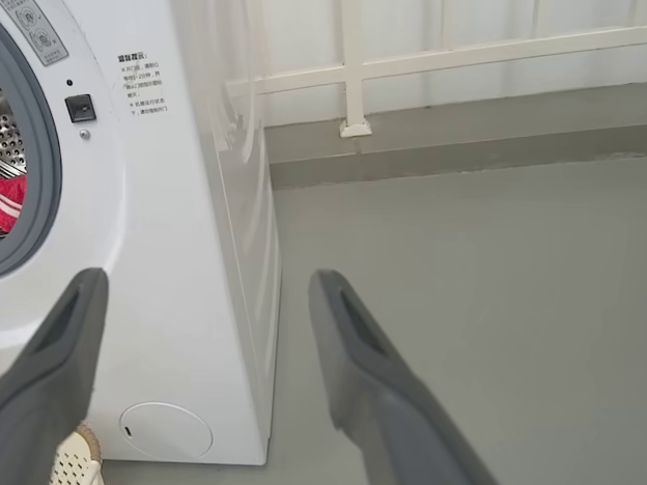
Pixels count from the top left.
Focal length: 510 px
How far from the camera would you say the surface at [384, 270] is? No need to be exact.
88 cm
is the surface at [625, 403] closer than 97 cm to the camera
yes
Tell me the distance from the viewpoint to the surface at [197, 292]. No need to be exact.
43 cm
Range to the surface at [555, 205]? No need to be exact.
100 cm
